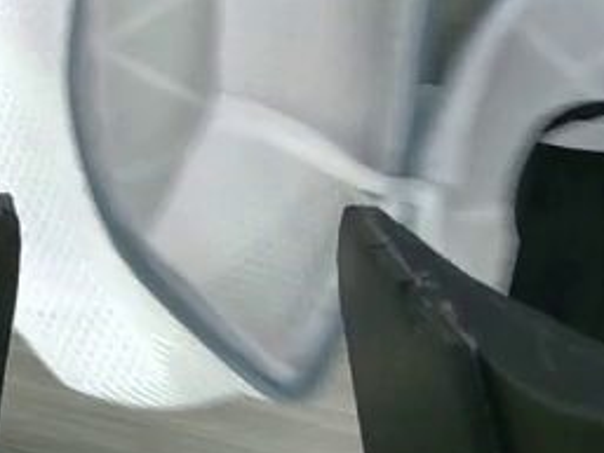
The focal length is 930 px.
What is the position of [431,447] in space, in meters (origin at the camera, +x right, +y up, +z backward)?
(0.012, -0.021, -0.095)

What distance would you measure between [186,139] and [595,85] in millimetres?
134

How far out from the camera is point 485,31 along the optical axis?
30.4 cm

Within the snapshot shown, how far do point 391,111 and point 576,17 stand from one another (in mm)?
67

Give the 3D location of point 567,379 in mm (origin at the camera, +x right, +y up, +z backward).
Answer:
(23, -13, -84)

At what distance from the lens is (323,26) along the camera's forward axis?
295 millimetres

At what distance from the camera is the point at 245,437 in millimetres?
319

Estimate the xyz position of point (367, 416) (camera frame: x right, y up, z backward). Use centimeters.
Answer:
(0.8, -2.4, -12.4)

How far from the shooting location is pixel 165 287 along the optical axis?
0.710 ft

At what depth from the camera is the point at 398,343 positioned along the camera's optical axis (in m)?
0.107

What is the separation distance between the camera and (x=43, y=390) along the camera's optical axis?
1.035ft

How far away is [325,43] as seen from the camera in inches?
11.64

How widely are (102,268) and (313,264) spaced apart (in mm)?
72

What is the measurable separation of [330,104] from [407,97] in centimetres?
2.7

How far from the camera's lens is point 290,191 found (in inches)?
11.52

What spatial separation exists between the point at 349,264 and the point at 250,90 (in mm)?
162

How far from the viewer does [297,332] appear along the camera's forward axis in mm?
293
